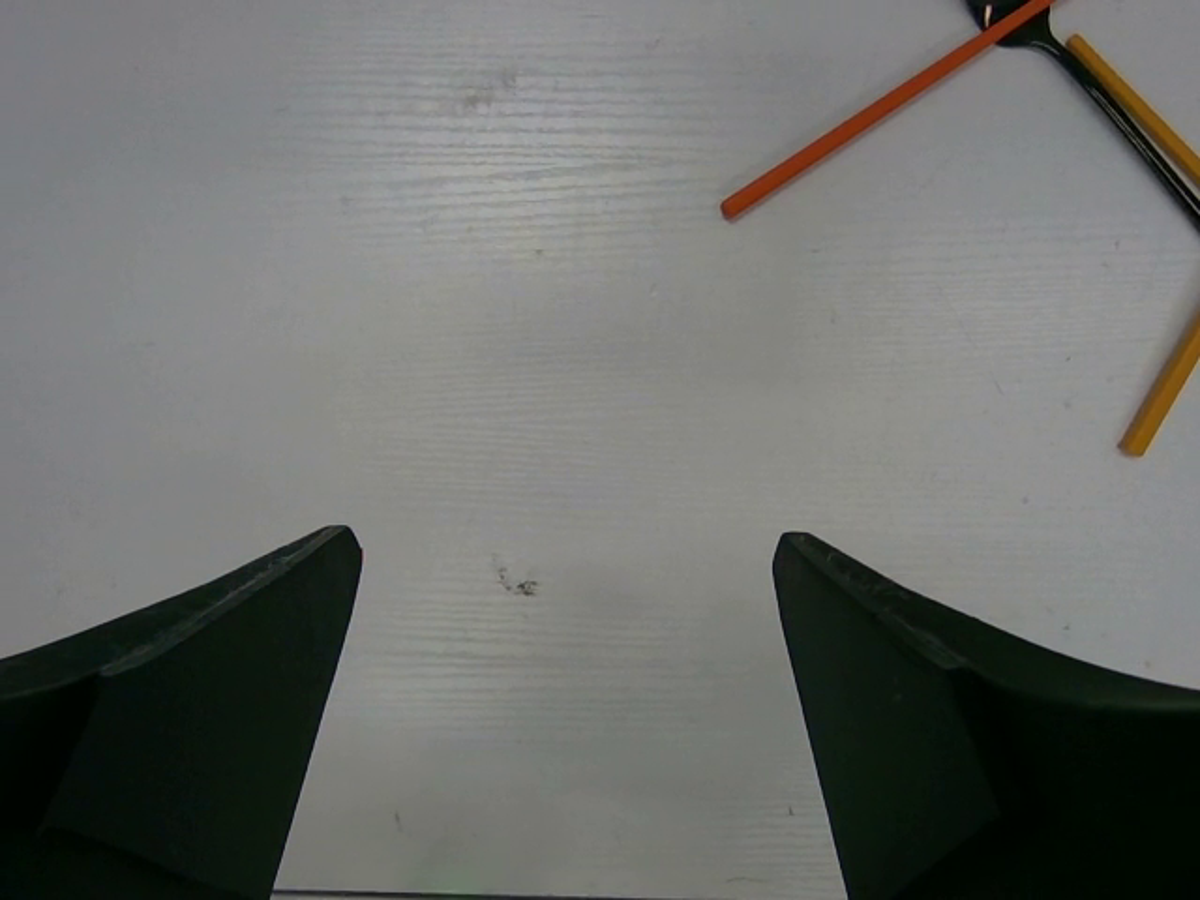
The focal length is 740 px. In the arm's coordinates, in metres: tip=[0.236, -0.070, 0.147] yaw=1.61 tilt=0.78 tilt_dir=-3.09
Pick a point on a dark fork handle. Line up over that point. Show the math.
Dark fork handle: pixel (1069, 60)
Where the gripper would land: (583, 471)
Offset right in the picture ≈ 0.170 m
Offset up in the picture ≈ 0.147 m
Picture right, in the arm's axes = (cos(yaw), sin(yaw)) = (cos(1.61), sin(1.61)) = (-0.039, 0.999)
Picture up, in the arm's axes = (-sin(yaw), cos(yaw)) = (-0.999, -0.039)
Move = offset right × picture right + offset up × picture up = 0.170 × (-0.039, 0.999) + 0.147 × (-0.999, -0.039) = (-0.153, 0.164) m
Goal = tip + move = (0.236, -0.070) + (-0.153, 0.164) = (0.083, 0.094) m
Length of the move = √((-0.153)² + 0.164²) = 0.224 m
Lined up before the move (within 0.02 m)? 0.224 ≥ 0.02, so no
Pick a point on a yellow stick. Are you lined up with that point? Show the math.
Yellow stick: pixel (1172, 375)
Where the gripper would land: (583, 471)
Offset right in the picture ≈ 0.217 m
Offset up in the picture ≈ 0.038 m
Picture right, in the arm's axes = (cos(yaw), sin(yaw)) = (cos(1.61), sin(1.61)) = (-0.039, 0.999)
Picture up, in the arm's axes = (-sin(yaw), cos(yaw)) = (-0.999, -0.039)
Move = offset right × picture right + offset up × picture up = 0.217 × (-0.039, 0.999) + 0.038 × (-0.999, -0.039) = (-0.046, 0.215) m
Goal = tip + move = (0.236, -0.070) + (-0.046, 0.215) = (0.190, 0.145) m
Length of the move = √((-0.046)² + 0.215²) = 0.220 m
Lined up (within 0.02 m)? 0.220 ≥ 0.02, so no
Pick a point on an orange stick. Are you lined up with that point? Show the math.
Orange stick: pixel (764, 186)
Where the gripper would land: (583, 471)
Offset right in the picture ≈ 0.065 m
Offset up in the picture ≈ 0.105 m
Picture right, in the arm's axes = (cos(yaw), sin(yaw)) = (cos(1.61), sin(1.61)) = (-0.039, 0.999)
Picture up, in the arm's axes = (-sin(yaw), cos(yaw)) = (-0.999, -0.039)
Move = offset right × picture right + offset up × picture up = 0.065 × (-0.039, 0.999) + 0.105 × (-0.999, -0.039) = (-0.107, 0.061) m
Goal = tip + move = (0.236, -0.070) + (-0.107, 0.061) = (0.129, -0.009) m
Length of the move = √((-0.107)² + 0.061²) = 0.123 m
Lined up (within 0.02 m)? 0.123 ≥ 0.02, so no
